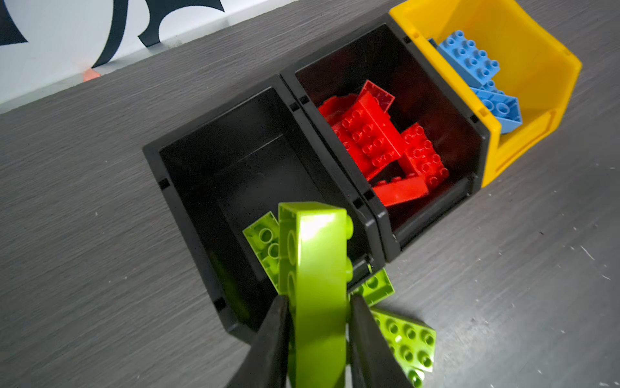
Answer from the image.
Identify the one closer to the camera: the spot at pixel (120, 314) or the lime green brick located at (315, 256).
Should be the lime green brick located at (315, 256).
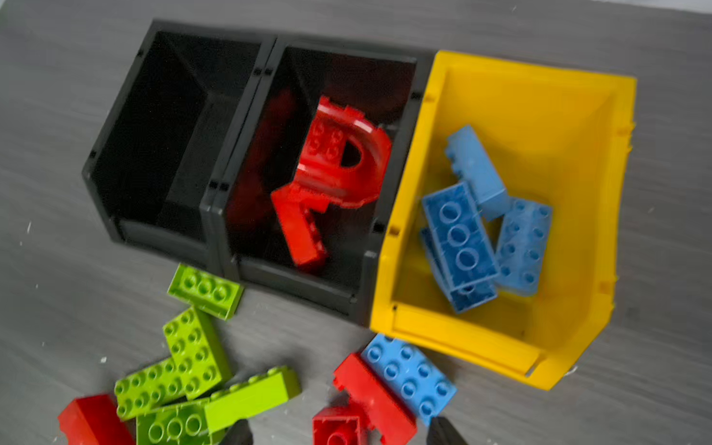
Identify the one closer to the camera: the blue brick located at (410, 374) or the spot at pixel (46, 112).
Should be the blue brick located at (410, 374).
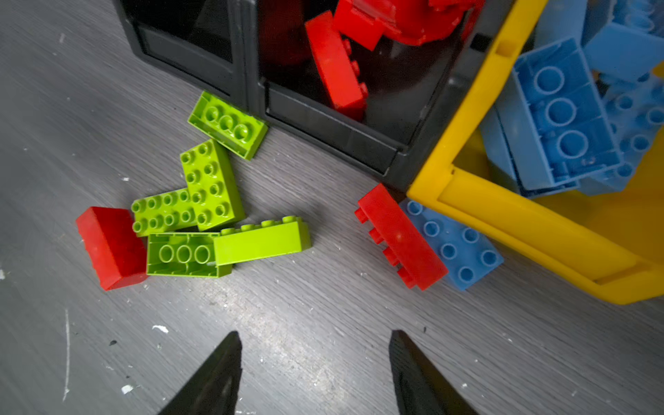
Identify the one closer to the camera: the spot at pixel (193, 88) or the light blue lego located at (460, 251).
Should be the light blue lego located at (460, 251).
